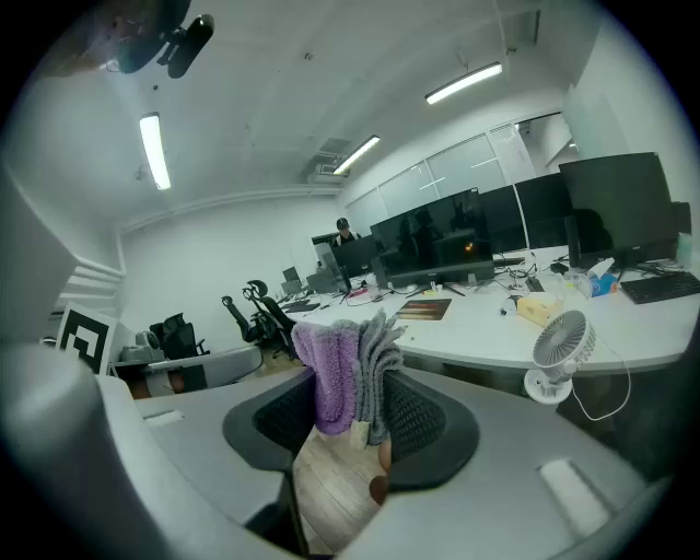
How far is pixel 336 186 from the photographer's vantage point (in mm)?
4184

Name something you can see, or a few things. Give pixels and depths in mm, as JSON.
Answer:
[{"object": "cloth", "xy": [351, 372], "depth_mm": 89}]

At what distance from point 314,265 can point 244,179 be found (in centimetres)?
251.4

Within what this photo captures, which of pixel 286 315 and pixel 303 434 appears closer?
pixel 303 434

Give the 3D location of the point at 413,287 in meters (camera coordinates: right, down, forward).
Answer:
(0.402, 0.025, 0.997)

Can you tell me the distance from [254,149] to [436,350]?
3.749 meters

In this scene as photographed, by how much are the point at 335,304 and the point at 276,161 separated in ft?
11.115

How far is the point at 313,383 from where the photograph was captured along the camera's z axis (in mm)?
94

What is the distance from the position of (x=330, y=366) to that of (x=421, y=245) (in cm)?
87.5

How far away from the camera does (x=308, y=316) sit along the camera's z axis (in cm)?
126.8

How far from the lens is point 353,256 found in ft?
5.680

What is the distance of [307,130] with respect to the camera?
235.8 cm

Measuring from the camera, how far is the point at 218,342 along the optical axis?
2.541 metres

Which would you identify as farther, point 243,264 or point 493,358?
point 243,264

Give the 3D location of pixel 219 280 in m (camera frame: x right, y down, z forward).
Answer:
(-2.500, -0.051, 2.699)

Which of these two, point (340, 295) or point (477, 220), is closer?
point (477, 220)

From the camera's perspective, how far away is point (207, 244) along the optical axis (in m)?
2.609

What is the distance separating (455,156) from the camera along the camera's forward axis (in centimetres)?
219.4
